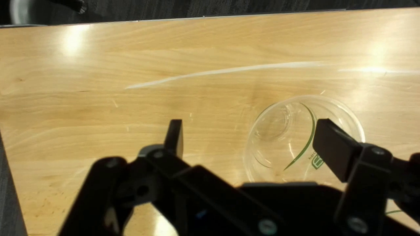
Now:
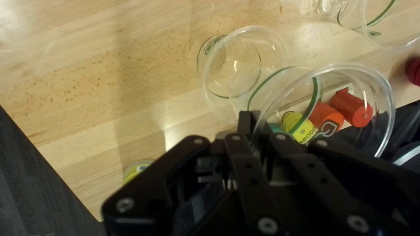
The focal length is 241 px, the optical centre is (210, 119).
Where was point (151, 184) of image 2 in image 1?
on the gripper
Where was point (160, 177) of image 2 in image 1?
on the gripper
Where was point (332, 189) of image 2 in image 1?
on the gripper
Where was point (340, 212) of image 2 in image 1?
on the gripper
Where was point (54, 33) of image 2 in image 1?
[90, 159]
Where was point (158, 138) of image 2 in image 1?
out of view
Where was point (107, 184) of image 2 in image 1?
out of view
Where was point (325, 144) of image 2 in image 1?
on the gripper
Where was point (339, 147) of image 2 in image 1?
on the gripper
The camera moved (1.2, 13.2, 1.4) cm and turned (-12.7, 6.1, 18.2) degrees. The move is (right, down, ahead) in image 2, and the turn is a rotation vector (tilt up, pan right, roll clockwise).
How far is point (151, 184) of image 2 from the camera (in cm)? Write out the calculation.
In image 1: it moves with the camera, so can't triangulate
Estimated depth ~ 9.1 cm
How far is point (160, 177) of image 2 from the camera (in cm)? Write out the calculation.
In image 1: it moves with the camera, so can't triangulate
Estimated depth ~ 9.4 cm
